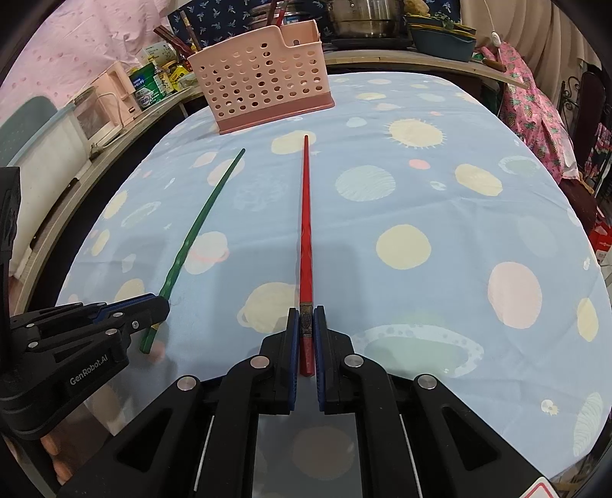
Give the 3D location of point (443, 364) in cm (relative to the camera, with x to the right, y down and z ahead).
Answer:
(6.9, 5.4, 9.8)

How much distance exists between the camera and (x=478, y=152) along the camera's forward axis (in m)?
0.182

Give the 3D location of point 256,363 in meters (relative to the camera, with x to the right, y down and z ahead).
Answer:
(-0.018, 0.037, 0.076)

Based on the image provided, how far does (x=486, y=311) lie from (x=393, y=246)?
7.3cm

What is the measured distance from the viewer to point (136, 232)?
22.6 centimetres

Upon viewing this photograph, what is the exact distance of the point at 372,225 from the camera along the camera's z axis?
15.8 cm

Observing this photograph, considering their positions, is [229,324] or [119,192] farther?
[119,192]

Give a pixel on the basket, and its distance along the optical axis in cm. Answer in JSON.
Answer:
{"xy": [264, 91], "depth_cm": 27.4}

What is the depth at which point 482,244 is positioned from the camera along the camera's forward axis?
0.419 ft

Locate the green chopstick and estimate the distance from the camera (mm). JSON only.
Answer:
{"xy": [199, 226], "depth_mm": 199}

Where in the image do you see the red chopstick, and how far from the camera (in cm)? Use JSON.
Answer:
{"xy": [306, 229], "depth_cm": 16.4}

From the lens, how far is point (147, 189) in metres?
0.284

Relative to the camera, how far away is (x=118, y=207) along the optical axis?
0.939 feet

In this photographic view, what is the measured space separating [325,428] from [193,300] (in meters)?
0.120

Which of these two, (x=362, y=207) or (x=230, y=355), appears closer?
(x=230, y=355)

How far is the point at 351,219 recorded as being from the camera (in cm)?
16.5

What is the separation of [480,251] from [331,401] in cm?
13.2

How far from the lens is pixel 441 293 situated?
0.119 m

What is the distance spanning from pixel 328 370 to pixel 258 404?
0.027m

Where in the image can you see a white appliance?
(41, 153)

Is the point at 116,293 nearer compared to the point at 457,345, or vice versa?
the point at 457,345
